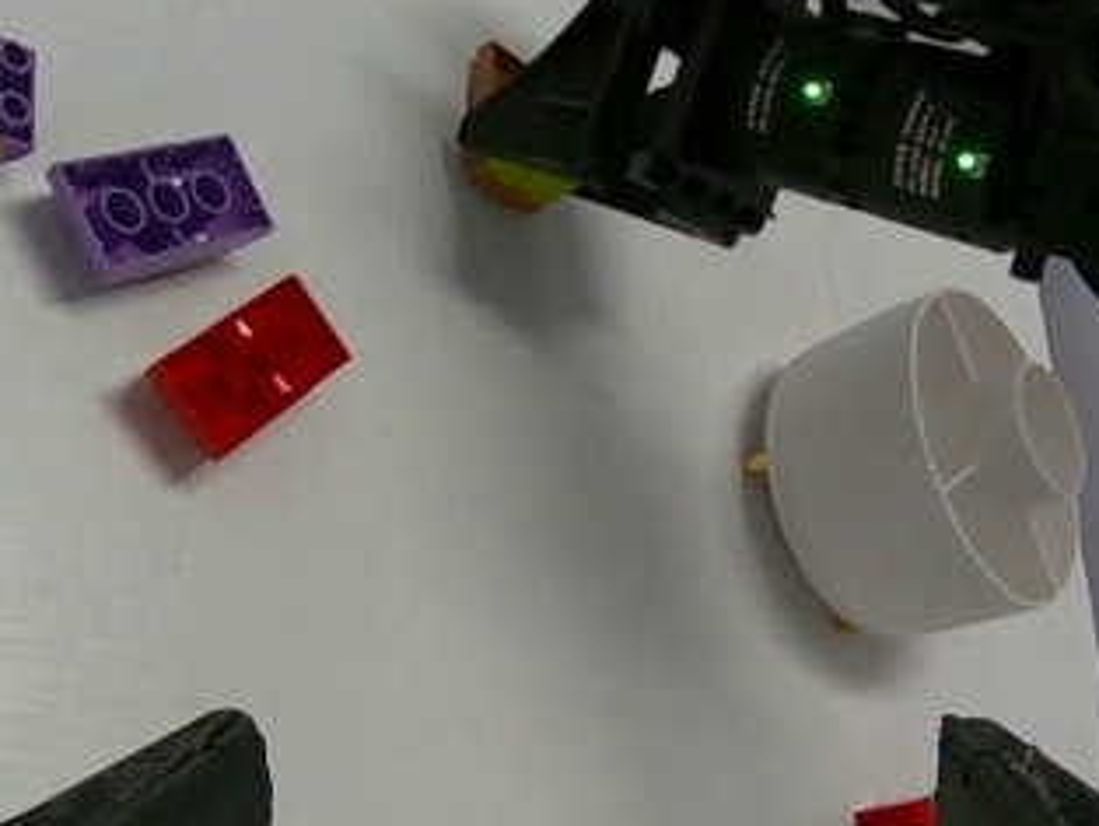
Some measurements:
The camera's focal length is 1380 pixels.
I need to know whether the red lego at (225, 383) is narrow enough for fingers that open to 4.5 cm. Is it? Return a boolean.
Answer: True
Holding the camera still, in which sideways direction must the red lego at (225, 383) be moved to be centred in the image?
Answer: right
